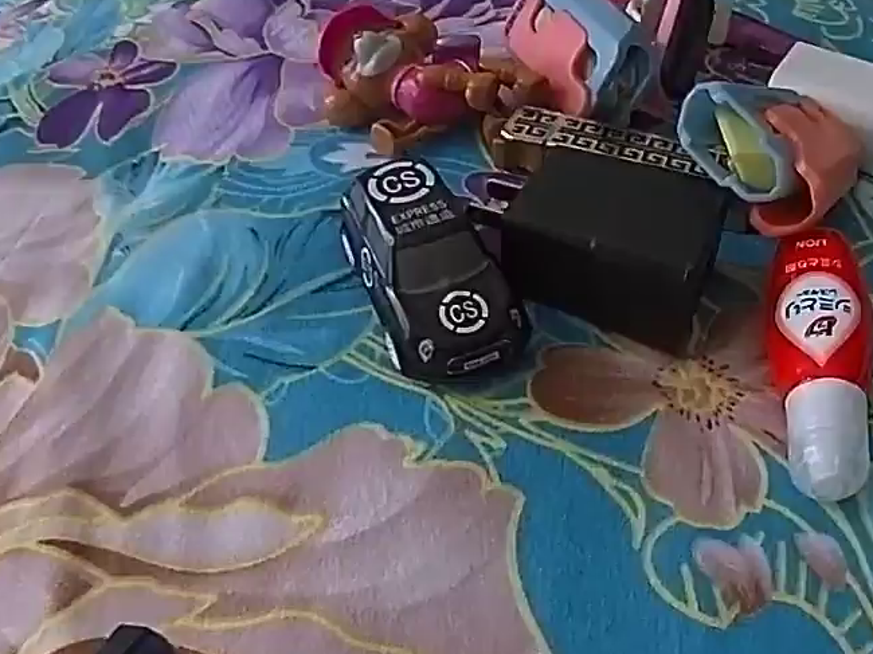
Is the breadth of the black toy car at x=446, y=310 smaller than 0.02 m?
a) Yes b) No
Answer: b)
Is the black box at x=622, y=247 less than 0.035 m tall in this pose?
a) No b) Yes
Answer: b)
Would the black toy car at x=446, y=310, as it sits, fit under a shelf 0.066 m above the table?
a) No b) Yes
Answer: b)
